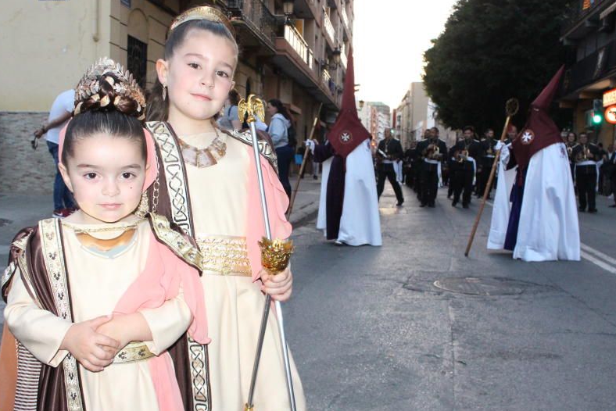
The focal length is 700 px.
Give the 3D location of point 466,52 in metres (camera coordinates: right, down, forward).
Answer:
(8.00, -7.72, 35.50)

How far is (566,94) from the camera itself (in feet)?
114

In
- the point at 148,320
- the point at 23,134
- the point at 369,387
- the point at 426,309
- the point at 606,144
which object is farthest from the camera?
the point at 606,144

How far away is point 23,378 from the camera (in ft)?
6.24

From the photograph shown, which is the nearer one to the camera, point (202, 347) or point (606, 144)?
point (202, 347)

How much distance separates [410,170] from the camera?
3125cm

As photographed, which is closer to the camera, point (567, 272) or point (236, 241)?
point (236, 241)

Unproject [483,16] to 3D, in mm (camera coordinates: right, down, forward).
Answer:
(8685, -9337, 34774)

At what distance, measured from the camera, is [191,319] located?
1961mm

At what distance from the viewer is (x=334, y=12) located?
52093 millimetres

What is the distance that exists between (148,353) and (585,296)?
5.38 meters

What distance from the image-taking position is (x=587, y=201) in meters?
18.2

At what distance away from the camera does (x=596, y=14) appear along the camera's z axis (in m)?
30.4

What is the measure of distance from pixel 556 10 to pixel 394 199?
19703mm

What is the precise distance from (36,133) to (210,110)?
309 inches

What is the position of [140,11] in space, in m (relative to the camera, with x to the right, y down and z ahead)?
(-3.49, -4.04, 14.75)

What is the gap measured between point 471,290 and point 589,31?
30.4 meters

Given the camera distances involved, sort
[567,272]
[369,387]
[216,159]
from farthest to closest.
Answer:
[567,272]
[369,387]
[216,159]

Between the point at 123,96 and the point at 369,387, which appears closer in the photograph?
the point at 123,96

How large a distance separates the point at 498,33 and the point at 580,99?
5113mm

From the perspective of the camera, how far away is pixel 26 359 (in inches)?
74.9

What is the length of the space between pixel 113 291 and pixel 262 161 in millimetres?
680

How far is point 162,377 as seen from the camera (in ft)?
6.41
